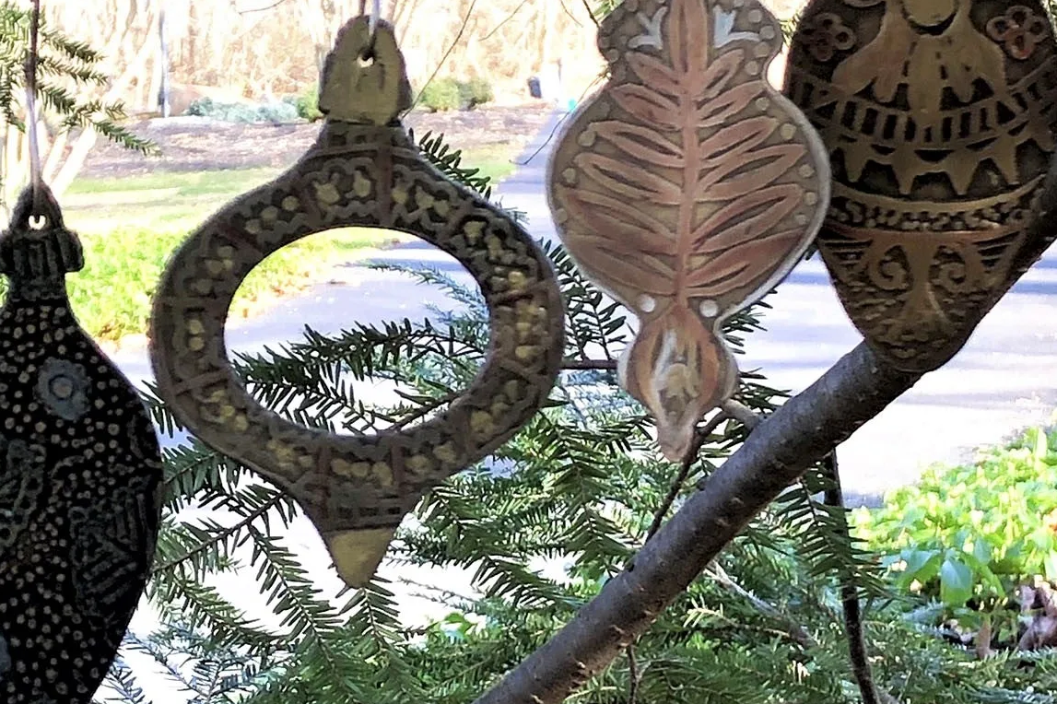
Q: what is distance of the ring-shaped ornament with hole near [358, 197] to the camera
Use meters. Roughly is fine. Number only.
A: 0.44
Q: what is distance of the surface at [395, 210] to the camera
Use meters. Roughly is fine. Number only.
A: 0.44
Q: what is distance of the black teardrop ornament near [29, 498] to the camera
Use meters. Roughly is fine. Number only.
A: 0.46
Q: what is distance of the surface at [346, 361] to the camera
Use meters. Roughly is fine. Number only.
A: 0.53
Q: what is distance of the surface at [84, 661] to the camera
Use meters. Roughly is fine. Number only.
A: 0.46
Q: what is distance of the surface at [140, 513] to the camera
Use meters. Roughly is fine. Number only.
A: 0.46
